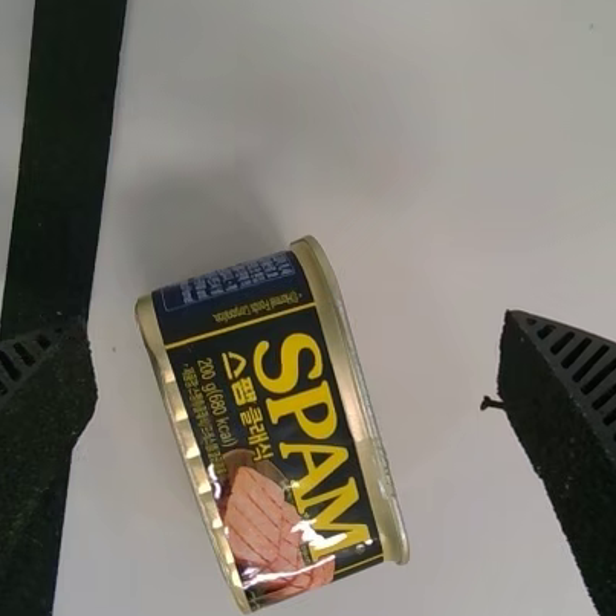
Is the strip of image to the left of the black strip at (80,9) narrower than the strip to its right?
Yes
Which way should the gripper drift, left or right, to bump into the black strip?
Left
